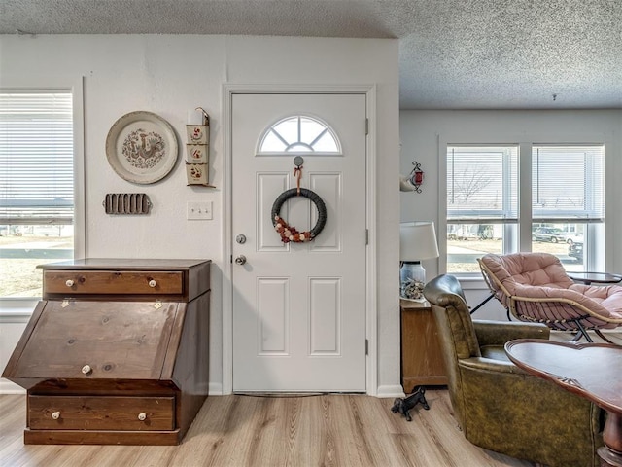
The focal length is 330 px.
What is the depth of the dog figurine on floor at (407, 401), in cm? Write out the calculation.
Edge pixels: (390, 409), (425, 391)
Physical span ≈ 24.5 cm
Apparent span = √((425 - 390)² + (409 - 391)²) = 39 px
Distance from the camera = focal length · physical span / apparent span = 330 · 24.5 / 39 = 207.3 cm
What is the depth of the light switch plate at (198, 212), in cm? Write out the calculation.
Edge pixels: (186, 211), (212, 211)
Physical span ≈ 18.2 cm
Apparent span = 212 - 186 = 26 px
Distance from the camera = focal length · physical span / apparent span = 330 · 18.2 / 26 = 231.0 cm
